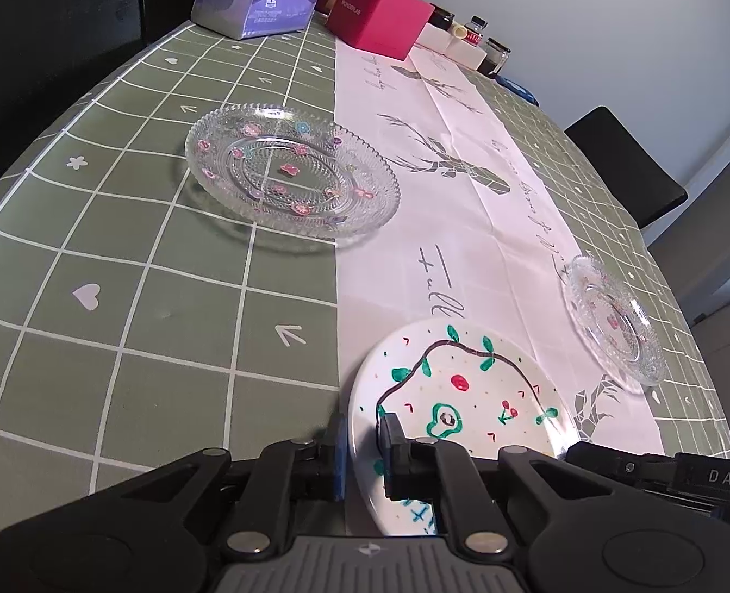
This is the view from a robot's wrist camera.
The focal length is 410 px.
[request] Verify: the purple tissue pack near (253, 5) has smaller depth from the camera than the pink box near (378, 17). Write 1 for yes and 0 for no.
[reply] 1
[request] For the surface at (181, 31) and the white runner near (475, 268), whose distance to the camera is larger?
[reply] the surface at (181, 31)
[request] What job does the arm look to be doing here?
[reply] Handling plates on a table
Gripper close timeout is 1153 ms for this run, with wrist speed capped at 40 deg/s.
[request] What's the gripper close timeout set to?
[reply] The gripper close timeout is 1153 ms.
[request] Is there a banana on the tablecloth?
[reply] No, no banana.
[request] How far does the white painted plate near (468, 383) lie from the point of view of this shot?
[reply] approximately 21.1 centimetres
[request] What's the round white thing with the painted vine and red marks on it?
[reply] A decorated plate
